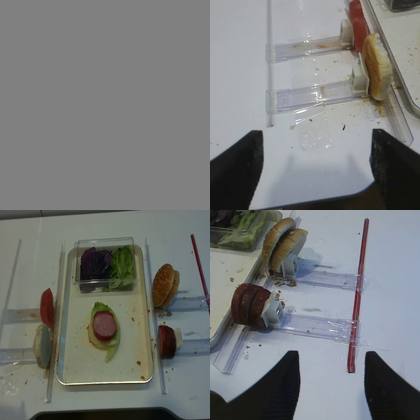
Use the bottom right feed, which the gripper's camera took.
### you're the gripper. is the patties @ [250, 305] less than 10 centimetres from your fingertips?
no

